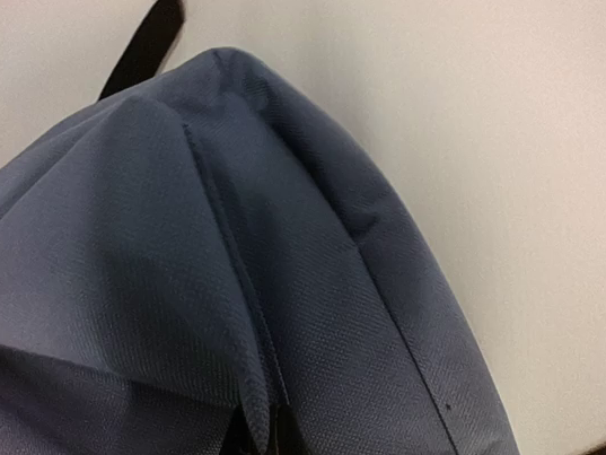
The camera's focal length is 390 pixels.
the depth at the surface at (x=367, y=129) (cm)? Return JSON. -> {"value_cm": 21.5}
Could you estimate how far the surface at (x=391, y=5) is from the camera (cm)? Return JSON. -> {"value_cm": 23.3}
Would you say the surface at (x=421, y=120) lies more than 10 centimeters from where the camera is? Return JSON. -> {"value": true}
